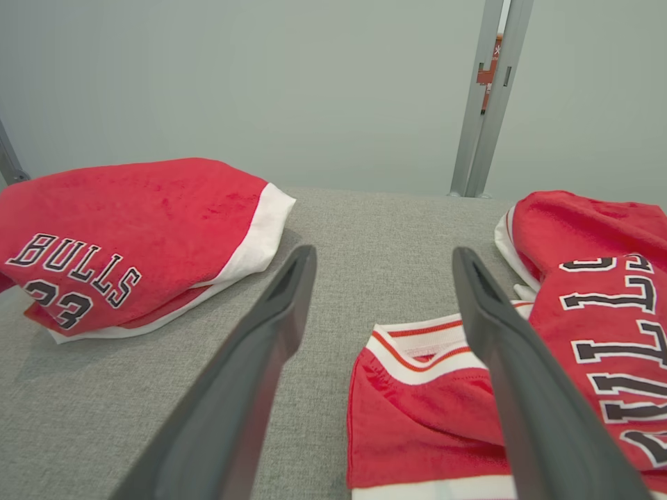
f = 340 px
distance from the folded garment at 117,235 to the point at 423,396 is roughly 0.21m
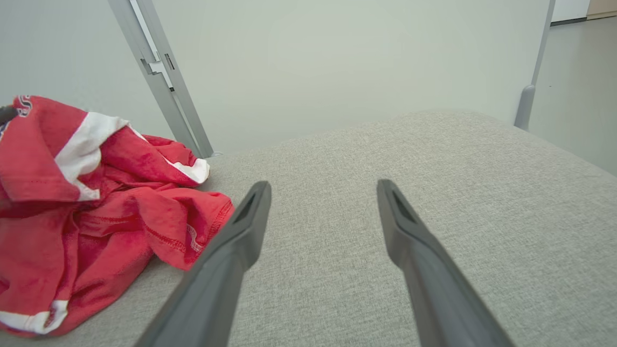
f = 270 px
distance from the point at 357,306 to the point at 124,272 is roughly 0.18m
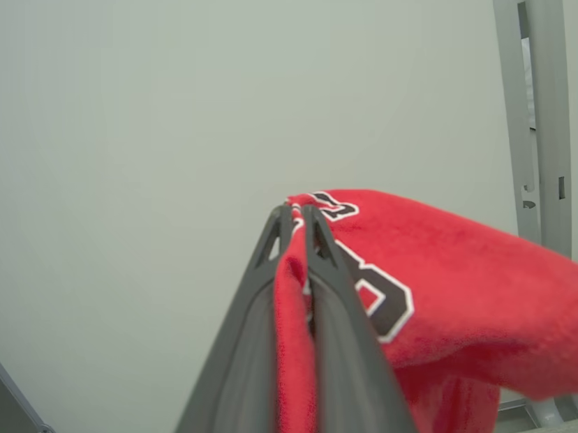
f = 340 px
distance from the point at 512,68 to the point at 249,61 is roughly 0.33m
